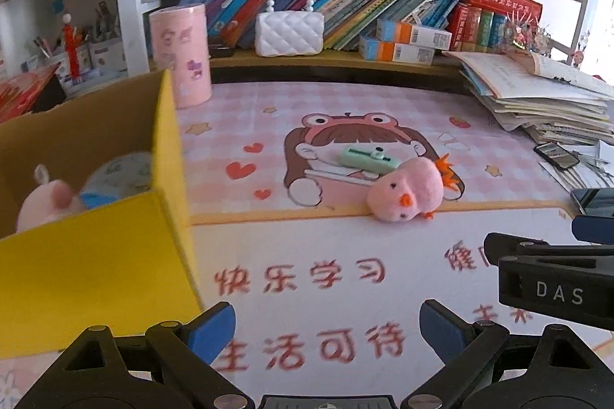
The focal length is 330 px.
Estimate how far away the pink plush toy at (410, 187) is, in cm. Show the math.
Real size ≈ 5.4 cm
Endpoints: (408, 159), (414, 217)
Size in the image = √((414 - 408)² + (217 - 159)²) = 58 px
Depth = focal length · real size / size in the image = 330 · 5.4 / 58 = 30.7 cm
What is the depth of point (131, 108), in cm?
28.2
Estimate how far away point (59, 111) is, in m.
0.24
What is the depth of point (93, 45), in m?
0.56
